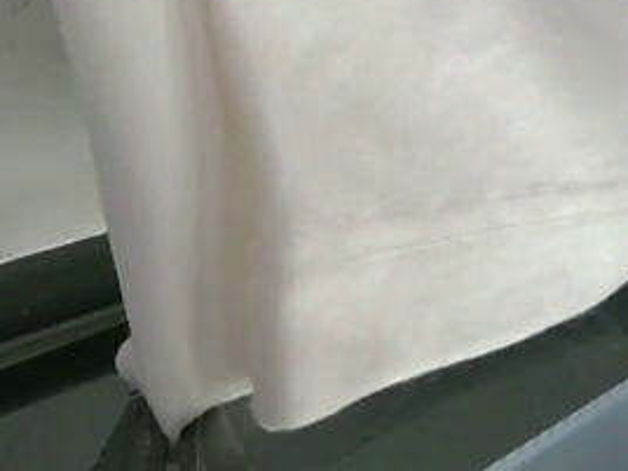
| the point at x=305, y=469 compared to the point at x=615, y=80, nearer | the point at x=615, y=80 |
| depth at the point at x=1, y=277 | 16.3cm |
| more remote of the point at x=347, y=453 and the point at x=108, y=43 | the point at x=347, y=453 |
